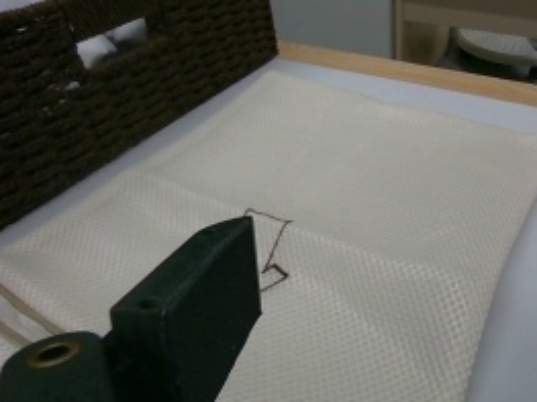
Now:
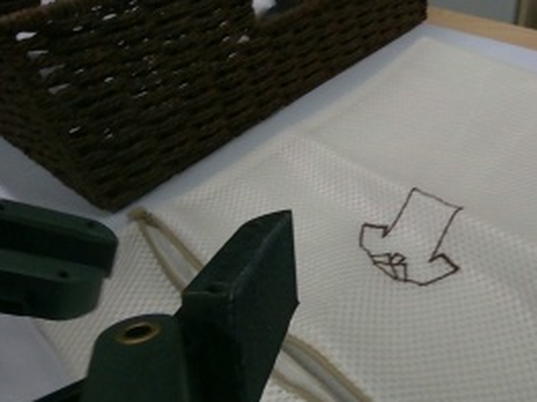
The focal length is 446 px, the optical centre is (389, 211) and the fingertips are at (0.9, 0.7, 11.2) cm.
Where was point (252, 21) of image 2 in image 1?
[80, 68]
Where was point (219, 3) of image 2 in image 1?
[36, 52]
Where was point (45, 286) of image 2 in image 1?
out of view
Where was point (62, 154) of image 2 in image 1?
out of view
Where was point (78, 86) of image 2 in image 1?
out of view
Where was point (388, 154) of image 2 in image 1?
[229, 181]
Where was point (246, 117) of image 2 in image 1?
[87, 160]
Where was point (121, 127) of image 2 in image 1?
out of view
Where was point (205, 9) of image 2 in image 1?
[20, 59]
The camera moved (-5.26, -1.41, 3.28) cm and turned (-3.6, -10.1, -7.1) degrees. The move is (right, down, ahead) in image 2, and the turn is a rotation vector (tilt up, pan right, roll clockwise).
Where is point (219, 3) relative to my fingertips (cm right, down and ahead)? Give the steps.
Match in image 1: (36, 52)
Lens distortion: small
Without the rotation = (36, 52) rotated by (3.6, 10.1, 7.1) degrees = (163, 4)
Parallax in x = 163 − 219 = -56 px
Pixels from centre = 163 − 389 = -226 px
Depth = (focal length × move right − pixels from centre × move ahead) / parallax = (446 × (-5.26) − (-226) × 3.28) / (-56) = (-2345.96 − (-741.28)) / (-56) = -1604.68 / (-56) = 28.7 cm
Right of the camera ≈ -11.1 cm
Down from the camera ≈ -13.6 cm
Offset = (right, down, depth) − fingertips = (-11.1, -13.6, 28.7) − (0.9, 0.7, 11.2) = (-12.0, -14.3, 17.5) cm
Between the fingers? no
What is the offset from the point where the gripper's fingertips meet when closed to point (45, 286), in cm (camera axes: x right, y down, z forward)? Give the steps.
Match in image 1: out of view, so can't triangulate
Depth ≈ 13.9 cm
Right of the camera = (x − centre x) × depth / focal length = (45 − 389) × 13.9 / 446 = -10.7 cm
Down from the camera = (y − centre y) × depth / focal length = (286 − 211) × 13.9 / 446 = 2.3 cm
Offset = (right, down, depth) − fingertips = (-10.7, 2.3, 13.9) − (0.9, 0.7, 11.2) = (-11.6, 1.6, 2.7) cm
Between the fingers? no
